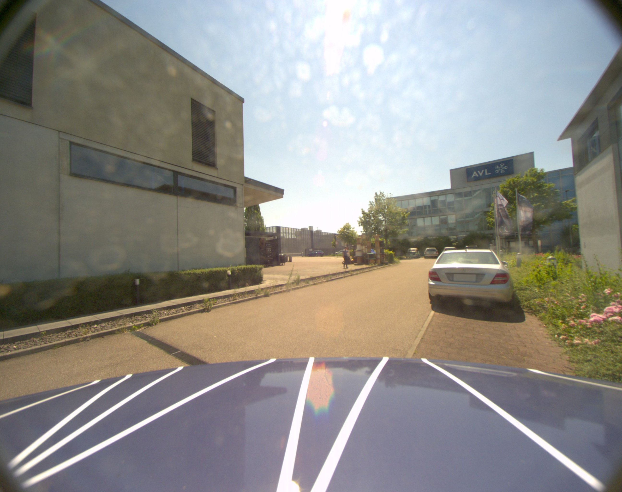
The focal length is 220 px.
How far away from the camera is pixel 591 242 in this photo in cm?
1318

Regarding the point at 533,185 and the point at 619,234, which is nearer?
the point at 619,234

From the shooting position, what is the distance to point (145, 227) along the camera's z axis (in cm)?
738

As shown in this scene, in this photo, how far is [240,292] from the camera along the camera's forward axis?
828 centimetres

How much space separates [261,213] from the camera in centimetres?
2844

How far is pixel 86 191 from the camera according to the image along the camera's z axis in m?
6.25

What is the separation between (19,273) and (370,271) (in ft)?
52.2

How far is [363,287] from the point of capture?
9696 millimetres

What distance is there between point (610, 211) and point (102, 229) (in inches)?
859

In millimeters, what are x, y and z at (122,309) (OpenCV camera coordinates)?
(-5090, 1635, 5860)

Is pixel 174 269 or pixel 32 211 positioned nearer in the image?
pixel 32 211

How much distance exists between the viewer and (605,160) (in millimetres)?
11115

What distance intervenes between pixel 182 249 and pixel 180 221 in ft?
3.49

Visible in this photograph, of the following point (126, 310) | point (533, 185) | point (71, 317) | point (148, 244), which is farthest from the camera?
point (533, 185)

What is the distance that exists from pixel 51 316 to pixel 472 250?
34276 mm

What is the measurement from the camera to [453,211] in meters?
37.0

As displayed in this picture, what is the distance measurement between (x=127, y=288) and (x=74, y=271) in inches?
61.3

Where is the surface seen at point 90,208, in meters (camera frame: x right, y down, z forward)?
(-6.40, -1.15, 6.31)

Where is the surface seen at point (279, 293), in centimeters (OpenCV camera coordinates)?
(-130, 179, 873)

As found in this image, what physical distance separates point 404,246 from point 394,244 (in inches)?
75.1

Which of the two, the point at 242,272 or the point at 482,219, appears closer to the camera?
the point at 242,272

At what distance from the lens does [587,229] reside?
44.6 ft

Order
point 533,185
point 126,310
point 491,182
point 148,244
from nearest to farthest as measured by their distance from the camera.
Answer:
point 126,310
point 148,244
point 533,185
point 491,182
